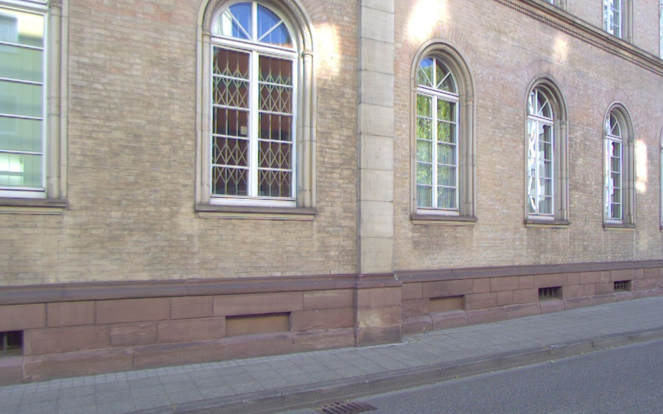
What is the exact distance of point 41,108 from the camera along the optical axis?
5.63 metres

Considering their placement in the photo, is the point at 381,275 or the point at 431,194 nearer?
the point at 381,275

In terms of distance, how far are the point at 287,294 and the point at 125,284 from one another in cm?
190

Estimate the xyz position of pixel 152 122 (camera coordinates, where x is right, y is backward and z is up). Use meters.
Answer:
(-2.05, -5.92, 0.93)

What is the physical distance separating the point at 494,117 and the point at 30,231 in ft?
24.3

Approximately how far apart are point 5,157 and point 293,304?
3660 millimetres

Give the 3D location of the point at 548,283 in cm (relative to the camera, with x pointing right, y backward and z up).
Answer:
(454, -1007, -154)

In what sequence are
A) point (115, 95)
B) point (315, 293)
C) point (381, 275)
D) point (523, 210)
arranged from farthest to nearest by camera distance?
point (523, 210) → point (381, 275) → point (315, 293) → point (115, 95)

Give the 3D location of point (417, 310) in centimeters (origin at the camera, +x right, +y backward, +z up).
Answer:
(136, -770, -157)

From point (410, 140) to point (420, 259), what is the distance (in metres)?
1.83

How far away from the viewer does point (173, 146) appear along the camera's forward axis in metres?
5.97

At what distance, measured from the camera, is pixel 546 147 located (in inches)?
414

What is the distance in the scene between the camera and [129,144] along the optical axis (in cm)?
577

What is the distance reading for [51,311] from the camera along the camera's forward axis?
531 centimetres

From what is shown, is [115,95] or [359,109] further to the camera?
[359,109]

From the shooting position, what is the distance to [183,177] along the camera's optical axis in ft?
19.8

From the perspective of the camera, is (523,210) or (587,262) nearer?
(523,210)

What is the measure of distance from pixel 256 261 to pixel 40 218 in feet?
7.75

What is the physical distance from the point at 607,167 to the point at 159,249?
1061 cm

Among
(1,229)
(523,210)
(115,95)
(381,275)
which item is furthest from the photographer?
(523,210)

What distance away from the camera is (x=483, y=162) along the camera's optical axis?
8.90 m

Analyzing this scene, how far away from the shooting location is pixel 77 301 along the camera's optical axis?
5.44m

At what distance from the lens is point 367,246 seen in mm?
6937
